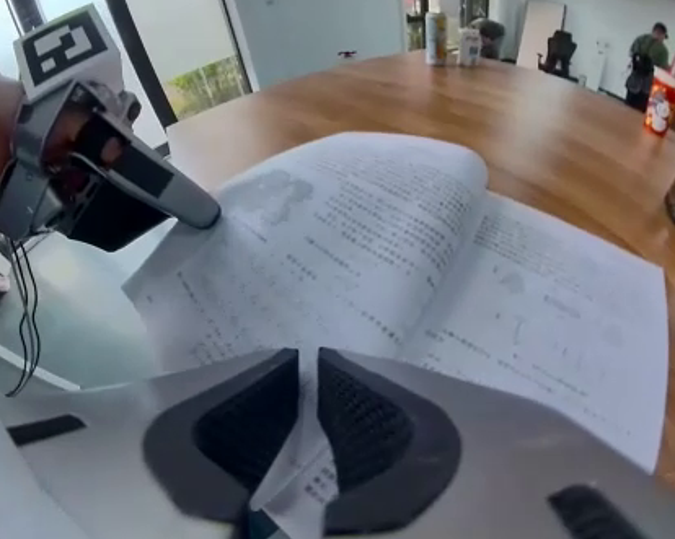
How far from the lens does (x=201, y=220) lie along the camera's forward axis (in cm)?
15.2

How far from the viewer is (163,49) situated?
142.8cm

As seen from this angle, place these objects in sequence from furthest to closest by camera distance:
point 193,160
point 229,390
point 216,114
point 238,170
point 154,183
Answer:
point 216,114 > point 193,160 > point 238,170 > point 154,183 > point 229,390

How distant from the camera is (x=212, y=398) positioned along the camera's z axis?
0.220ft

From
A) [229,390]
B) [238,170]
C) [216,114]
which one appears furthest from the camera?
[216,114]

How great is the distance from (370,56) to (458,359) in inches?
141.88

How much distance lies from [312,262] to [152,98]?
2.903 m

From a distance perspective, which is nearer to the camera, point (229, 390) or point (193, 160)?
point (229, 390)

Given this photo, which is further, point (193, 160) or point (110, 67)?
point (193, 160)

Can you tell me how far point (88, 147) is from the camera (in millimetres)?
91

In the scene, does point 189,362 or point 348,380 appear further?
point 189,362

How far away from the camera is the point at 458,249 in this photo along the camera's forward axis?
0.526 feet

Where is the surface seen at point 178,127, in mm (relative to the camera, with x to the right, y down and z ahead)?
(-377, -332, 449)

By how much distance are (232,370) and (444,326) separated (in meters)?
0.110

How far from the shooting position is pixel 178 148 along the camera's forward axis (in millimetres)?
364

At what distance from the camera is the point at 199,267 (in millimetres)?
151

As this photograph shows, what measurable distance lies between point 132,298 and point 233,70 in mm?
3006

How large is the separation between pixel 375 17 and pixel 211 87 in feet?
7.298

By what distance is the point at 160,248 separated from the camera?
0.525ft

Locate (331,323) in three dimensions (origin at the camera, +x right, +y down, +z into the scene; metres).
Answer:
(-0.003, 0.029, 0.133)

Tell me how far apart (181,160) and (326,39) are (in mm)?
2904

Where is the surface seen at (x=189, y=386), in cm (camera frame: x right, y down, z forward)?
(-4.6, 4.0, 6.9)

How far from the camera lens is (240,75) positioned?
2064 millimetres
